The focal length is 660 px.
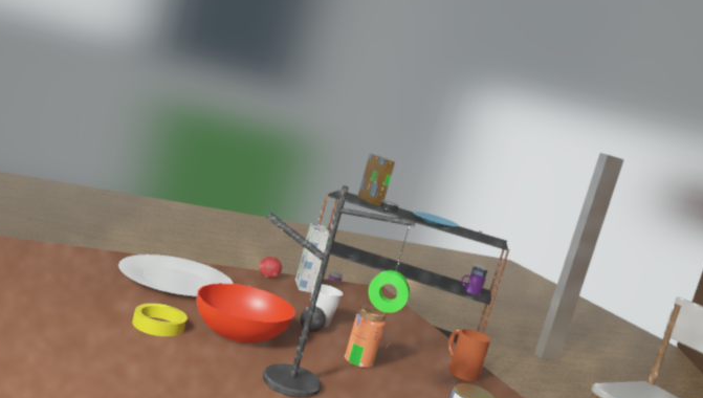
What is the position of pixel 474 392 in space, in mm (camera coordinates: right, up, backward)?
(236, -372, -1273)

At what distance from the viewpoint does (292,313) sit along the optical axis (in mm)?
1341

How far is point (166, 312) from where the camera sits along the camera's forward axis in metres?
1.305

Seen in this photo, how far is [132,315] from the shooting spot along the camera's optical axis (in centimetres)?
128.1

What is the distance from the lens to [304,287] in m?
1.727

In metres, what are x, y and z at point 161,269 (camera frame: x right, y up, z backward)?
(-0.451, -0.168, -1.579)

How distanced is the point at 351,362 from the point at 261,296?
24.5cm

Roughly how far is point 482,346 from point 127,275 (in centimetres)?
77.9

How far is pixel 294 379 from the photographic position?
3.820 feet

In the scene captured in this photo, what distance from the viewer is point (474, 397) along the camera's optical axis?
124.7cm

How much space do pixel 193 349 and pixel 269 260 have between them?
0.547 metres

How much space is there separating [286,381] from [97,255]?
0.671 meters

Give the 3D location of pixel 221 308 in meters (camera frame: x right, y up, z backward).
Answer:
(-0.271, -0.228, -1.384)

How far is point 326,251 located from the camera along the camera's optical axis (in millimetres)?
1136

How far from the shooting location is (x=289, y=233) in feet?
3.774

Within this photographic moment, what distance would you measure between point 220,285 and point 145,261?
29.1 centimetres

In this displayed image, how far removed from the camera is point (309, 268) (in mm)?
1719
